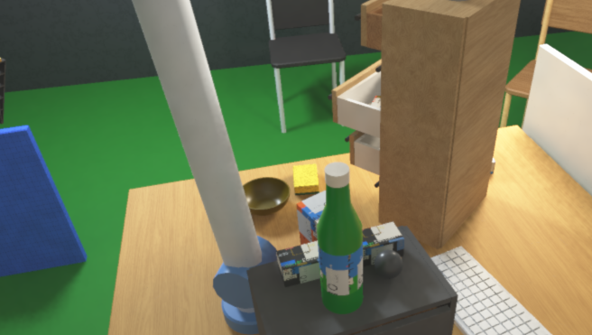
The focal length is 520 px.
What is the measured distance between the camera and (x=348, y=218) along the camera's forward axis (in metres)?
0.643

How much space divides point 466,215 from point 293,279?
21.90 inches

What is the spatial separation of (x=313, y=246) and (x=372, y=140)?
1.545 feet

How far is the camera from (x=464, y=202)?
1123 millimetres

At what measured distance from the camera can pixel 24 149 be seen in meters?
2.070

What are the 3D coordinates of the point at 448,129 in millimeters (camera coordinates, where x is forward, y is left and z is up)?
(939, -277, 69)

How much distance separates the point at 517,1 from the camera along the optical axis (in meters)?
0.963

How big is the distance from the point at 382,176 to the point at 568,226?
17.07 inches

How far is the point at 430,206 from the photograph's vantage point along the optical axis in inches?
41.74

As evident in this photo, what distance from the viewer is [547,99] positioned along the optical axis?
4.491 ft

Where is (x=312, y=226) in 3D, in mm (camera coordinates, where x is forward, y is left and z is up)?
(924, -30, -105)

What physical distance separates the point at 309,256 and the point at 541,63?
3.163ft

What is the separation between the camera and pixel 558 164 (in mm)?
1317

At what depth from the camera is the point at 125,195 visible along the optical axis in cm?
284.3
